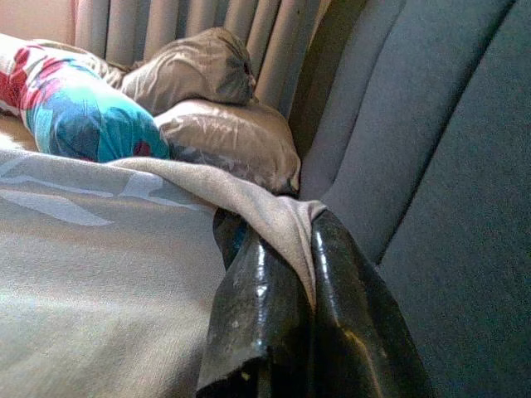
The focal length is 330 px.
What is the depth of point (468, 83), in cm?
31.3
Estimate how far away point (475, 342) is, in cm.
22.3
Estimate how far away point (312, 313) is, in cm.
6.1
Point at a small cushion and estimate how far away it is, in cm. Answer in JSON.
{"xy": [246, 140], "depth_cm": 80.2}
